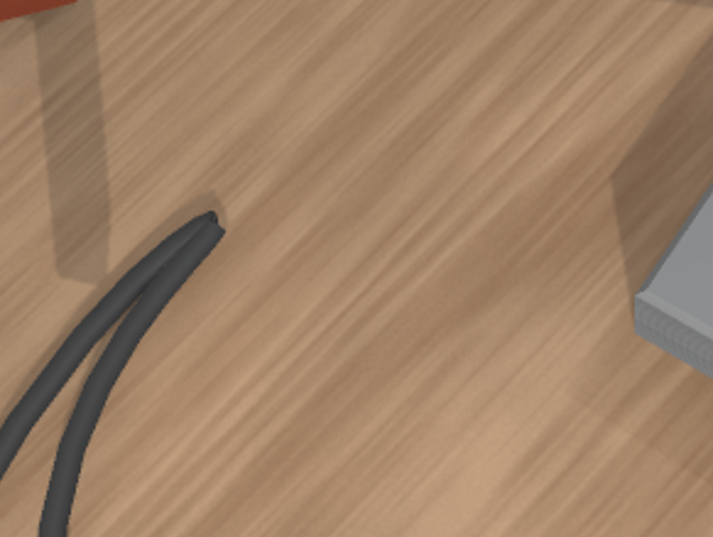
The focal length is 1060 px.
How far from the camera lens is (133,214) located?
0.216 meters

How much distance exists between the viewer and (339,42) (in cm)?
22.0

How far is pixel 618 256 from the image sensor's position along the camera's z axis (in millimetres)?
187

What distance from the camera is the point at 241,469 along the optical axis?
0.618ft

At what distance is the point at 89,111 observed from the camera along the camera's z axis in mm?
229

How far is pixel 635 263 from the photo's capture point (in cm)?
18.5

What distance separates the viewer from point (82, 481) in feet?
0.640

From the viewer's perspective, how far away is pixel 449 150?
8.02 inches

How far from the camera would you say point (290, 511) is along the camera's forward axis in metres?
0.183
